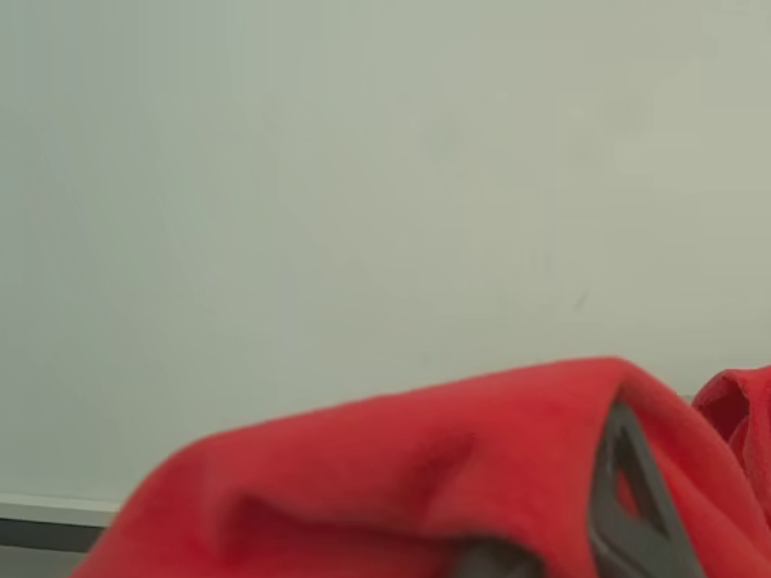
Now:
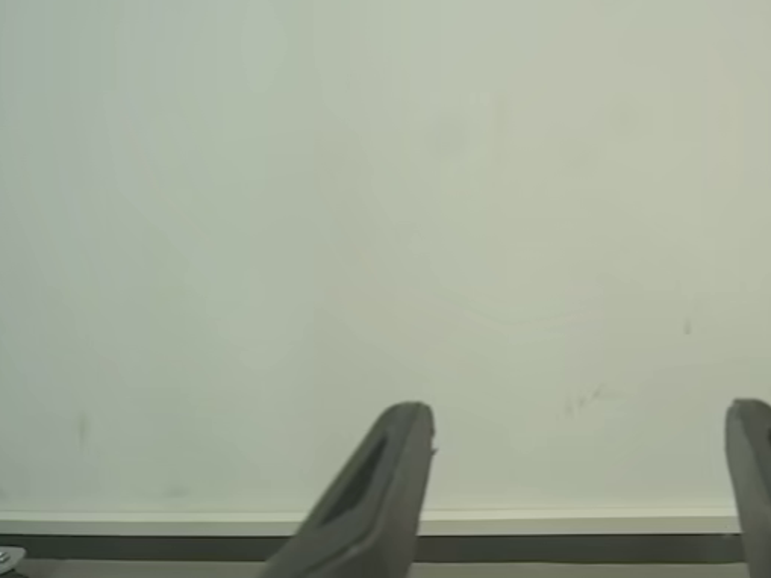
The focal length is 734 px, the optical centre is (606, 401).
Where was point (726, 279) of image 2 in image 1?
[483, 315]
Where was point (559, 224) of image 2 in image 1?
[322, 238]
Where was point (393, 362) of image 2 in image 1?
[134, 349]
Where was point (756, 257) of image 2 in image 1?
[513, 300]
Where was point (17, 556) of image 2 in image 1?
out of view
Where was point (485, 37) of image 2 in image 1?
[259, 42]
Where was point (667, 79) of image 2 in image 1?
[438, 119]
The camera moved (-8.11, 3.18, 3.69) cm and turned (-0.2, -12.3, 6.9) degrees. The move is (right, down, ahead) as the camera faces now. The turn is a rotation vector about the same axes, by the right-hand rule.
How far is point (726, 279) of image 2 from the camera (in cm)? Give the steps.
Same point in image 1: (483, 315)
Lens distortion: small
Without the rotation = (483, 315) rotated by (0.2, 12.3, -6.9) degrees = (632, 319)
Parallax in x = 632 - 726 = -94 px
Pixels from centre = 632 - 606 = 26 px
Depth = (focal length × move right - pixels from centre × move ahead) / parallax = (734 × (-8.11) - 26 × 3.69) / (-94) = (-5952.74 - 95.94) / (-94) = -6048.68 / (-94) = 64.3 cm
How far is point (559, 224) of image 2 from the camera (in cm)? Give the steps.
Same point in image 1: (322, 238)
Lens distortion: small
Without the rotation = (322, 238) rotated by (0.2, 12.3, -6.9) degrees = (475, 269)
Parallax in x = 475 - 559 = -84 px
Pixels from centre = 475 - 606 = -131 px
Depth = (focal length × move right - pixels from centre × move ahead) / parallax = (734 × (-8.11) - (-131) × 3.69) / (-84) = (-5952.74 - (-483.39)) / (-84) = -5469.35 / (-84) = 65.1 cm
